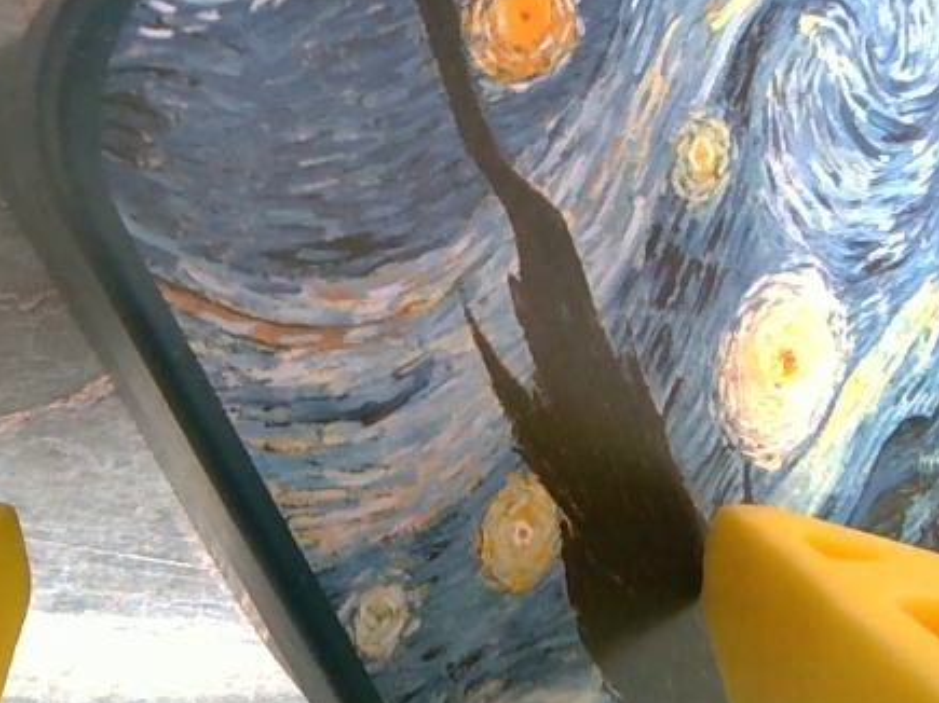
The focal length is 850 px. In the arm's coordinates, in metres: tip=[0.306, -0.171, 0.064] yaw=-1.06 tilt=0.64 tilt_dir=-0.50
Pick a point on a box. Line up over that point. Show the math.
Box: pixel (534, 251)
Where the gripper would land: (360, 546)
Error right in the image ≈ 0.007 m
Error up in the image ≈ 0.034 m
Image right, in the arm's axes = (cos(yaw), sin(yaw)) = (cos(-1.06), sin(-1.06)) = (0.489, -0.872)
Image up, in the arm's axes = (-sin(yaw), cos(yaw)) = (0.872, 0.489)
Move = error right × image right + error up × image up = 0.007 × (0.489, -0.872) + 0.034 × (0.872, 0.489) = (0.033, 0.011) m
Goal = tip + move = (0.306, -0.171) + (0.033, 0.011) = (0.339, -0.160) m
Length of the move = √(0.033² + 0.011²) = 0.035 m
Lined up to begin with (within 0.02 m)? 0.035 ≥ 0.02, so no
